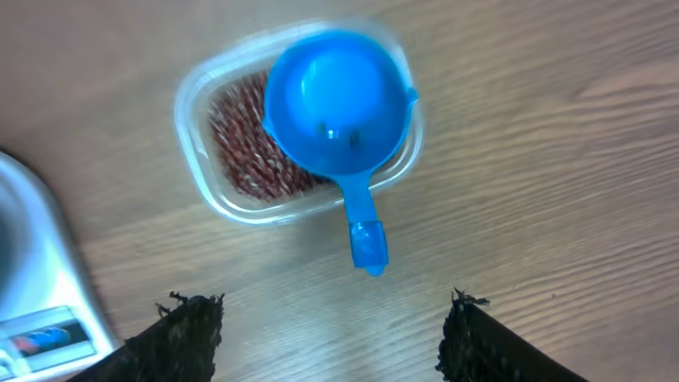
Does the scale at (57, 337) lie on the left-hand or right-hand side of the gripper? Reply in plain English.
To bring the tool in line with the scale at (57, 337), nudge it left.

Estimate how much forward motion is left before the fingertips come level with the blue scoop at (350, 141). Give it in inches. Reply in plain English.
The forward distance from the fingertips along the gripper's pointing direction to the blue scoop at (350, 141) is 5.8 inches.

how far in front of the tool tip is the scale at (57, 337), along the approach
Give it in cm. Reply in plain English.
Looking down the gripper's axis, the fingertips are behind the scale at (57, 337) by 14.4 centimeters.

